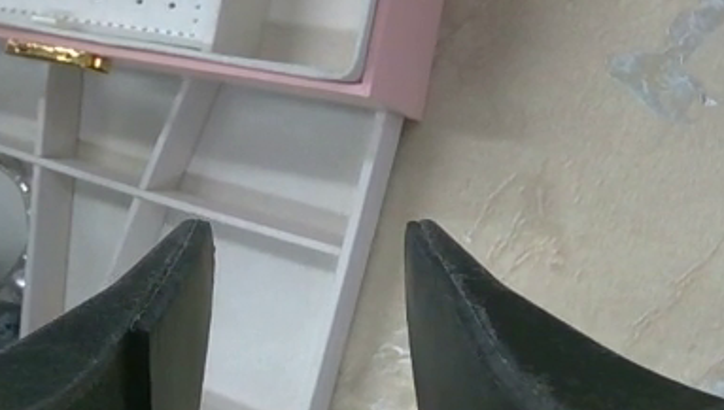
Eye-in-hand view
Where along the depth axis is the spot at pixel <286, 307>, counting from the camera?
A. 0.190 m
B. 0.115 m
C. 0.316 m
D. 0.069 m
C. 0.316 m
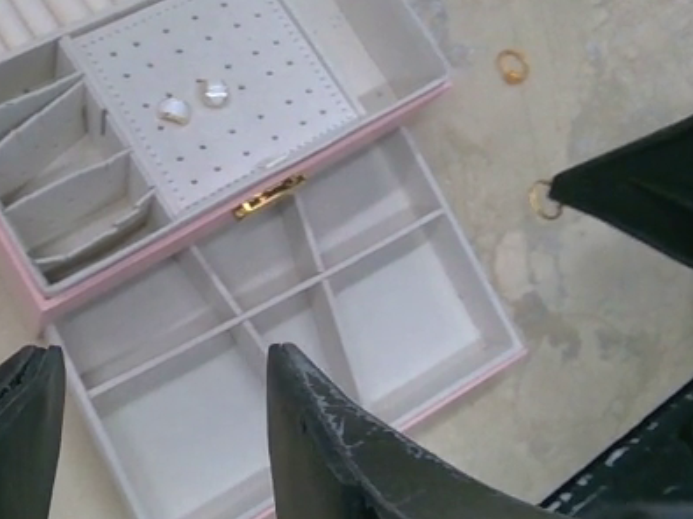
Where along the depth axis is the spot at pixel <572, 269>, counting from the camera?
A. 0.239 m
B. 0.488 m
B. 0.488 m
